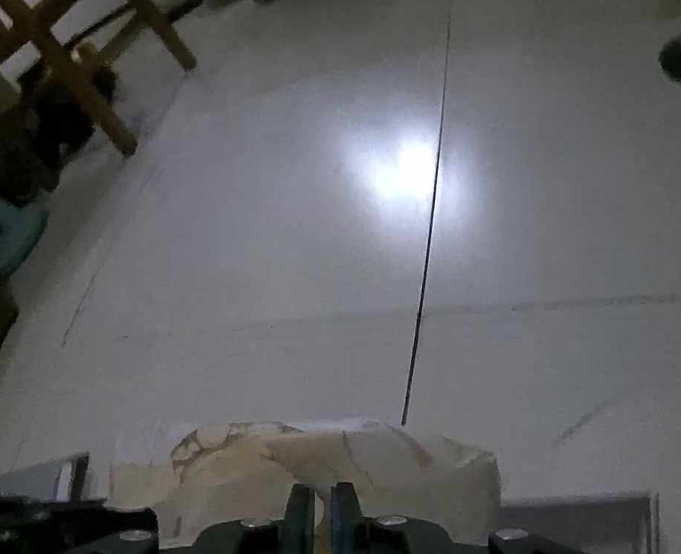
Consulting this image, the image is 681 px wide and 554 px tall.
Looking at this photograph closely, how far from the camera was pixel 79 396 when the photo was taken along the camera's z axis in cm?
69.6

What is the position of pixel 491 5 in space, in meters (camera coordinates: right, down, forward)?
(0.281, -0.518, 0.911)

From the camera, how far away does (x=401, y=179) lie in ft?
2.252

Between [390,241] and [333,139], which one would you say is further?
[333,139]

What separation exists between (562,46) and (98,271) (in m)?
0.841

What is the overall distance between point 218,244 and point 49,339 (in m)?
0.353

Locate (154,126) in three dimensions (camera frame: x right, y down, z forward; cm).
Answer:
(-42.0, -35.7, 117.9)

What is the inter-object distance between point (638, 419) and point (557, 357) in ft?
0.307

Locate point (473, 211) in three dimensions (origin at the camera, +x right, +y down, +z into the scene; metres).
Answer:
(0.148, -0.076, 0.600)

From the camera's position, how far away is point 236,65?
1.198m

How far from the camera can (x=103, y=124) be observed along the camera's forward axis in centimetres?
108.9

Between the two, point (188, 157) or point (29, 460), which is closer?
point (29, 460)

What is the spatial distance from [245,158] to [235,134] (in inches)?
4.07

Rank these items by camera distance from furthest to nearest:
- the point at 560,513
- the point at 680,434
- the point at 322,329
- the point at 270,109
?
1. the point at 270,109
2. the point at 322,329
3. the point at 680,434
4. the point at 560,513

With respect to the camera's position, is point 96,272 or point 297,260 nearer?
point 297,260

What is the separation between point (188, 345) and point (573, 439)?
1.509 feet

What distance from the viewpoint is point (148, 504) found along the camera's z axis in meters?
0.155

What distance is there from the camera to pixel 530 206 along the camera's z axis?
0.572 meters

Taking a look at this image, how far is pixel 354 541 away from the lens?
0.092 metres

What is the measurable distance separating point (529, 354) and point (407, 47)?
2.156 ft

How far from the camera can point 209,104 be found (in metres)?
1.107

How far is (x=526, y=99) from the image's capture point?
69.2 centimetres

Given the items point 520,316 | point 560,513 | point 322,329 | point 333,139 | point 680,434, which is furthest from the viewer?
point 333,139
